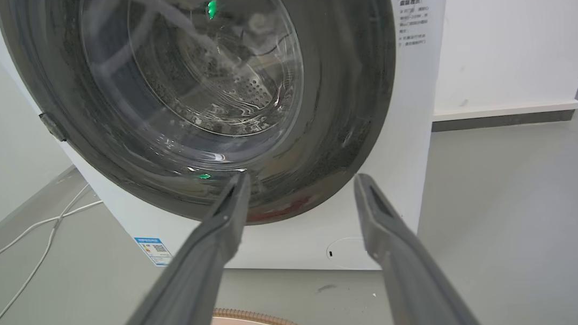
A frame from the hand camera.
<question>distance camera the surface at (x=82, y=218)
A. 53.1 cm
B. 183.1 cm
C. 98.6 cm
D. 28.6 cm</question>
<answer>C</answer>
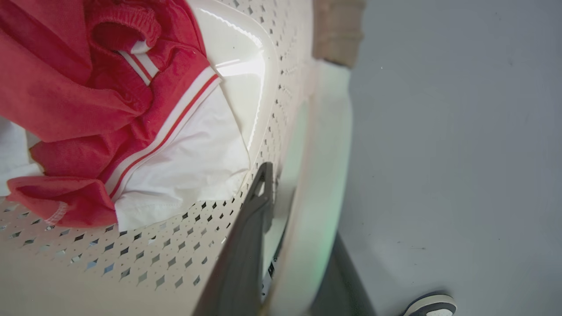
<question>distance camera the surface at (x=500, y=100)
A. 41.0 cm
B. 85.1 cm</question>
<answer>A</answer>
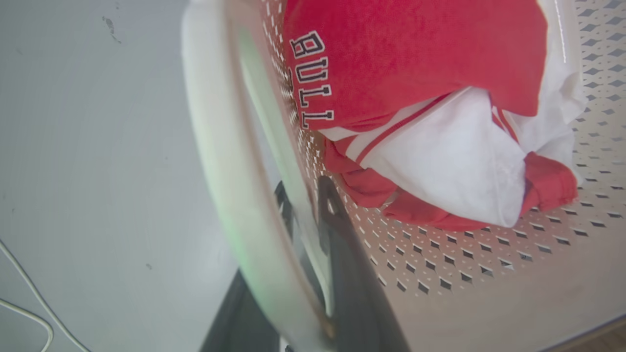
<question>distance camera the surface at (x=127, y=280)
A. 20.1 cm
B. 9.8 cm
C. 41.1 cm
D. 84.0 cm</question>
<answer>C</answer>
